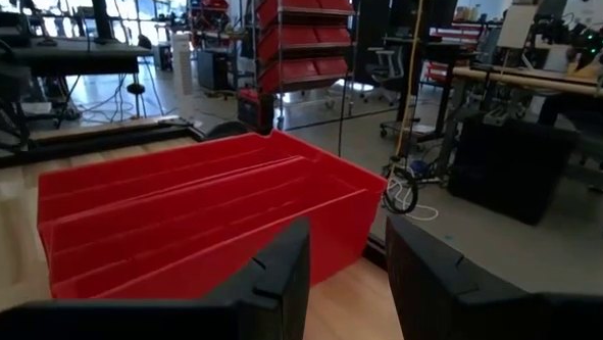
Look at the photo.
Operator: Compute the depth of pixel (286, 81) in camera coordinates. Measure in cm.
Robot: 356.5 cm
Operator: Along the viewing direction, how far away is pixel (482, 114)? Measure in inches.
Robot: 91.8 in
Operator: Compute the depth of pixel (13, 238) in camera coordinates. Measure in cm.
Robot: 38.8 cm
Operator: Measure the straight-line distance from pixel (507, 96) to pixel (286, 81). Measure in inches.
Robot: 82.0 in
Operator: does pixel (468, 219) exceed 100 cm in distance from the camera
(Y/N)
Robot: Y
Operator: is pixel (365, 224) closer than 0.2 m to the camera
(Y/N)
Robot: N
